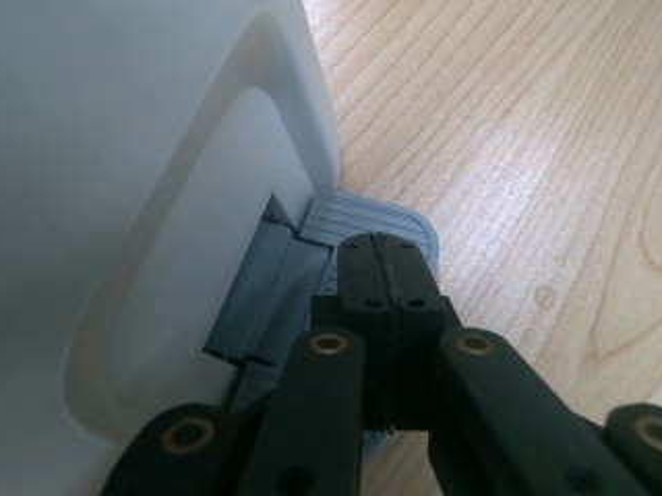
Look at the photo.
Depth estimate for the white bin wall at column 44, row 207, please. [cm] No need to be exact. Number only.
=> 5
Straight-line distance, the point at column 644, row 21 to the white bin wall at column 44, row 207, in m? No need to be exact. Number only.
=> 0.17
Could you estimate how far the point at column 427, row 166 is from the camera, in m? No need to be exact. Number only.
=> 0.13
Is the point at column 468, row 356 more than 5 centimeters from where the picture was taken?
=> yep
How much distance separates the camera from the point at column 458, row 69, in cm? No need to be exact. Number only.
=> 15
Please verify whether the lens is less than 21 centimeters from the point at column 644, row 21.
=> yep
